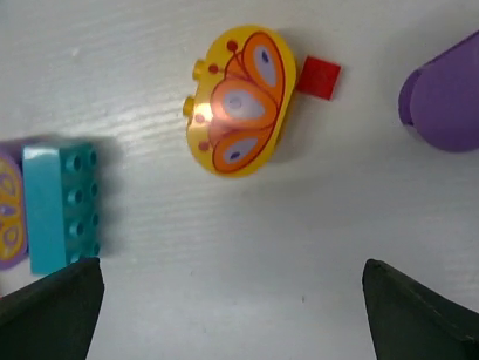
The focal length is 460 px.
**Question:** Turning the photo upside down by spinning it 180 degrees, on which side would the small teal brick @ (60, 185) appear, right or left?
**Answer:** right

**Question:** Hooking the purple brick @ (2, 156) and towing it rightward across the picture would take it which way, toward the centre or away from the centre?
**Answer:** toward the centre

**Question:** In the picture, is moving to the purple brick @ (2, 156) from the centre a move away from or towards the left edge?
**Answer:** towards

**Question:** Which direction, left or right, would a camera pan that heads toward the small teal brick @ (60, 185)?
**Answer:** left

